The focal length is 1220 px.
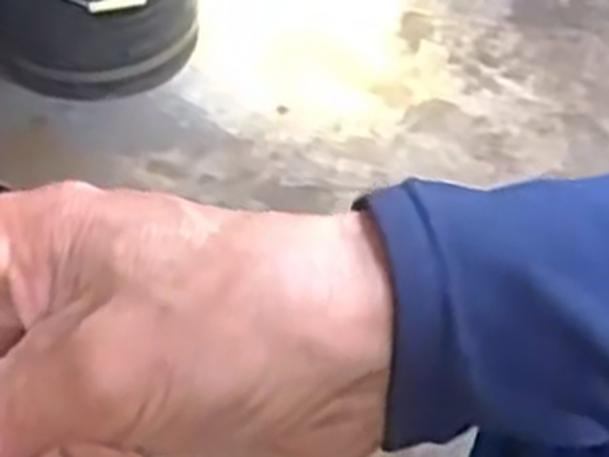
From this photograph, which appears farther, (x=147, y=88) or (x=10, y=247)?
(x=147, y=88)

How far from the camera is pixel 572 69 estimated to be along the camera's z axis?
6.170ft

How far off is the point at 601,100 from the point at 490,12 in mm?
285

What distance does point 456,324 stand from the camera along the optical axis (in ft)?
0.858

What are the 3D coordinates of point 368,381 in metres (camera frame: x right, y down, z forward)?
(0.013, 0.033, 0.265)

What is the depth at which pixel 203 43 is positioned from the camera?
216.2 centimetres

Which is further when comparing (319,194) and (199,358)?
(319,194)

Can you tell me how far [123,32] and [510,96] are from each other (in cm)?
58.0

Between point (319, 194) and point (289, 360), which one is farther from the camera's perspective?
point (319, 194)

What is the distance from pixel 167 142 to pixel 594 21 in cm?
71.6

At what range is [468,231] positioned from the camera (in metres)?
0.267

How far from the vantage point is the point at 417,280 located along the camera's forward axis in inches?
10.33

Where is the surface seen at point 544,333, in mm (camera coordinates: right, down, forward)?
(50, 22, 266)

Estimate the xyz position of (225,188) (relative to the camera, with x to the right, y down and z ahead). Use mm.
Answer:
(-111, -57, 1695)

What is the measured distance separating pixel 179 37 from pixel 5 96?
0.991 feet

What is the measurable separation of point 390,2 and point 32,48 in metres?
0.685

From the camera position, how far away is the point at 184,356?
0.816ft

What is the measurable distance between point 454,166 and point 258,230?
1520 mm

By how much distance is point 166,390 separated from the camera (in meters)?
0.248

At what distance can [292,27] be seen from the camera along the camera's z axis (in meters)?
2.185

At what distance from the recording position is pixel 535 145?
5.788 ft
